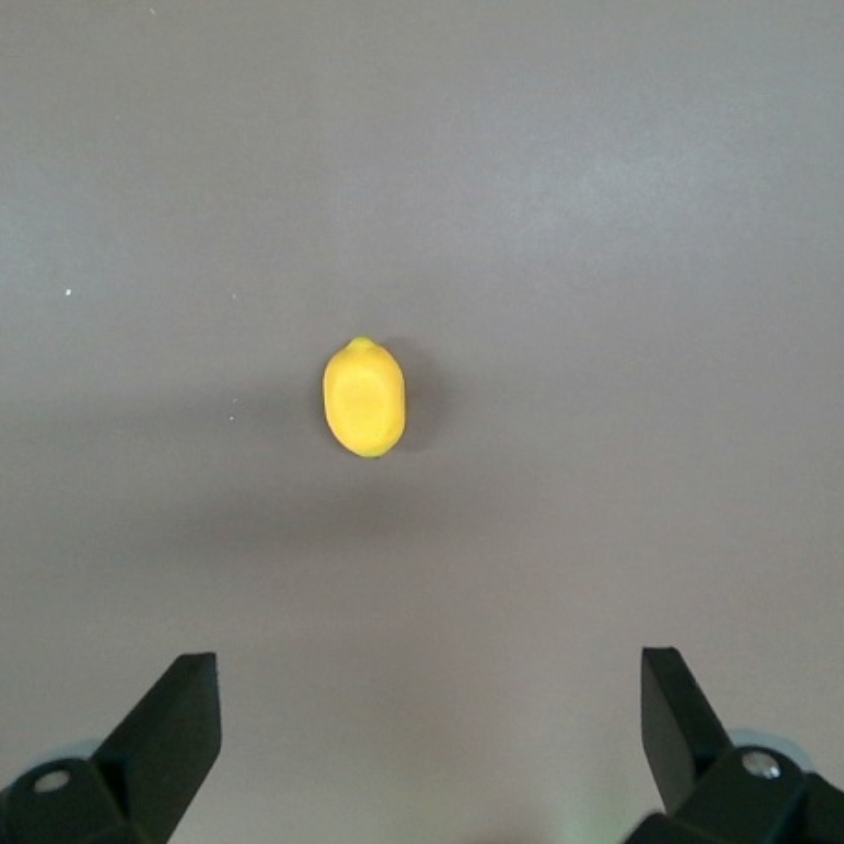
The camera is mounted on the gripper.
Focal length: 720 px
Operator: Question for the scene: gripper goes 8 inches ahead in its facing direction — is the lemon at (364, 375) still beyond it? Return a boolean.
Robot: true
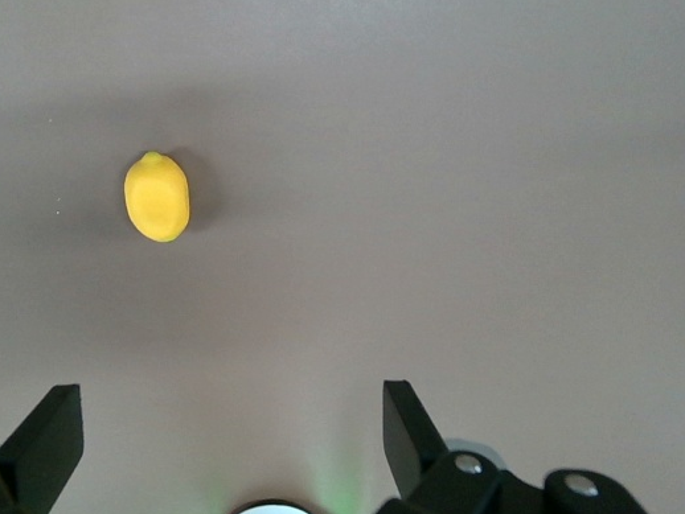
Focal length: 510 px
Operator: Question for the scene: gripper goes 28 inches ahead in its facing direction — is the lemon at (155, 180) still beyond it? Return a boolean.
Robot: false
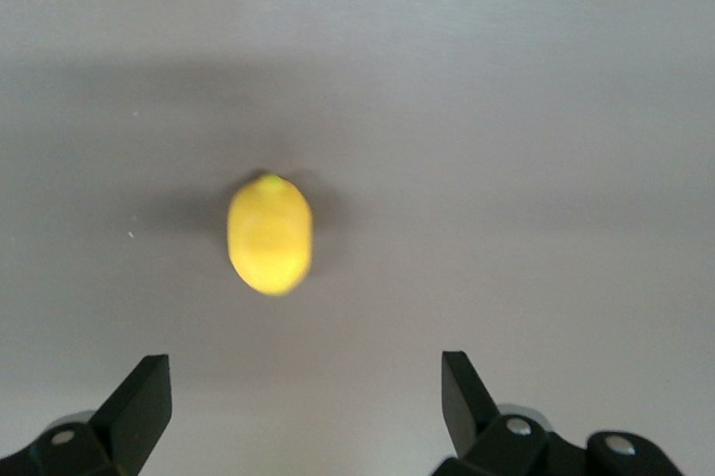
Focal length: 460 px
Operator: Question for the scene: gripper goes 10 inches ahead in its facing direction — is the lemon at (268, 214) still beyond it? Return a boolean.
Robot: false
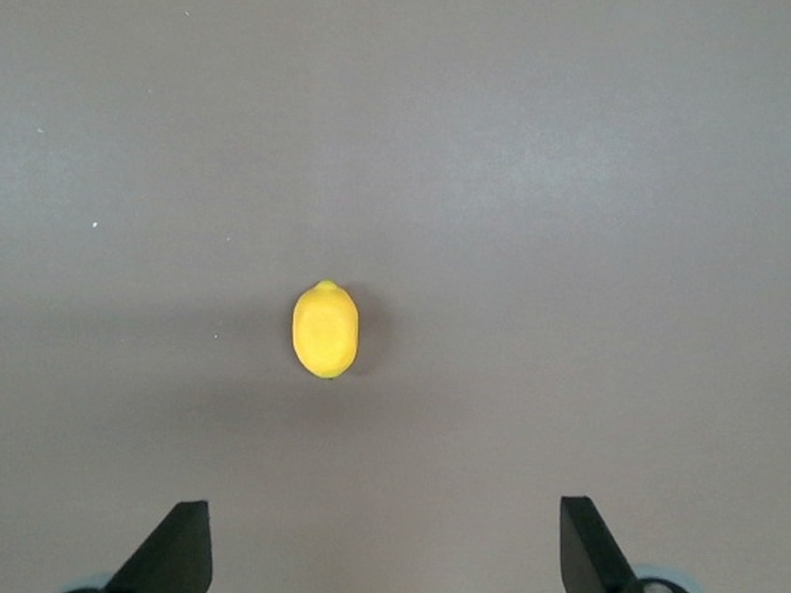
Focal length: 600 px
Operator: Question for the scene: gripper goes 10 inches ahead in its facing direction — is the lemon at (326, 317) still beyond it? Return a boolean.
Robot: true
